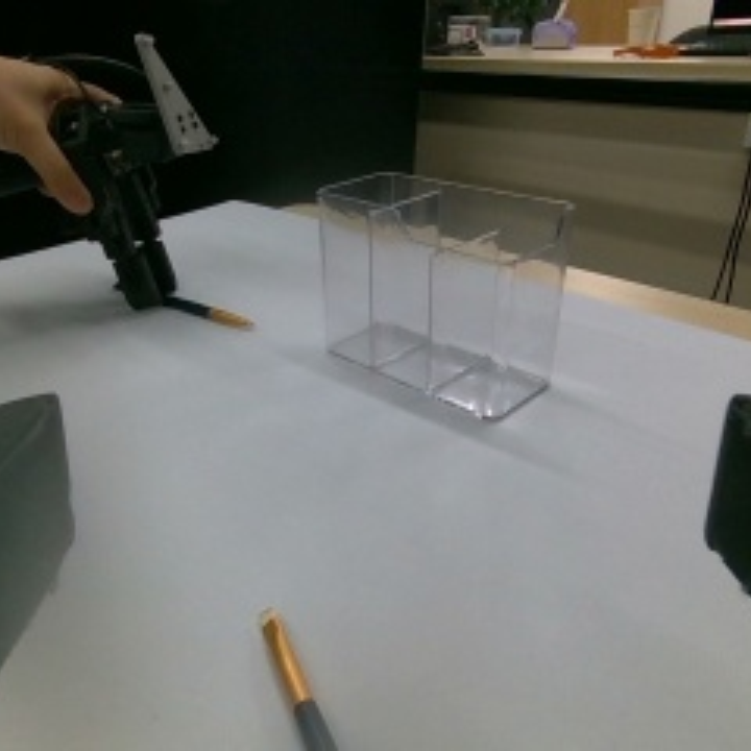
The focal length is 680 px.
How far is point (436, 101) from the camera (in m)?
1.778
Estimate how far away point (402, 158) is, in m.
1.445
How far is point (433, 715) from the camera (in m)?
0.205
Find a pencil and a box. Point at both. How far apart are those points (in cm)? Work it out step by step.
Pencil: pixel (195, 308), depth ≈ 48.7 cm
Box: pixel (442, 251), depth ≈ 32.5 cm
Gap in the image plane ≈ 14.9 cm
Depth gap = 48.7 − 32.5 = 16.2 cm
Distance = √(gap in the image plane² + depth gap²) = √(14.9² + 16.2²) = 22.0 cm
